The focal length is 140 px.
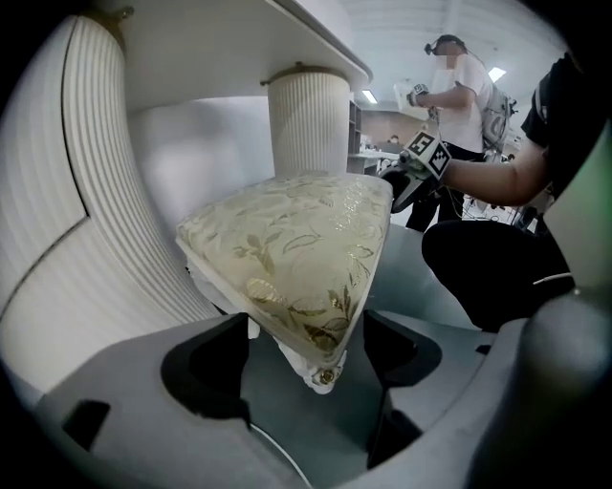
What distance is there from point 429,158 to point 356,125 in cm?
172.7

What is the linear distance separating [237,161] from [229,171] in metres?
0.056

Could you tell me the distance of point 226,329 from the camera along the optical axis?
0.073 m

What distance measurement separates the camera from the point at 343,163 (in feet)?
1.624

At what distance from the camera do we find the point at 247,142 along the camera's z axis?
551mm

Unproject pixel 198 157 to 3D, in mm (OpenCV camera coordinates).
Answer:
(-406, -331, 416)

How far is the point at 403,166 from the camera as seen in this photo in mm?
278

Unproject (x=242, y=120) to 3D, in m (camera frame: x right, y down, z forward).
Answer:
(-0.276, -0.534, 0.474)

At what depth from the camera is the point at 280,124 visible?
0.390m

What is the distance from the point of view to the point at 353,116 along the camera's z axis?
1254mm

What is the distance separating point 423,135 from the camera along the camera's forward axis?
0.212m

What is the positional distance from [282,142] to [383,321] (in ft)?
1.798

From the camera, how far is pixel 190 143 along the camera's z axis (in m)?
0.368

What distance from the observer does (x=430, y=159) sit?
20.6 centimetres

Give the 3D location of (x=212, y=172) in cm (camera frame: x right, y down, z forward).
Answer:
(-38.8, -30.1, 49.7)

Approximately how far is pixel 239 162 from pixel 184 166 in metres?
0.250

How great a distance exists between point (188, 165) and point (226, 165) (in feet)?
0.529
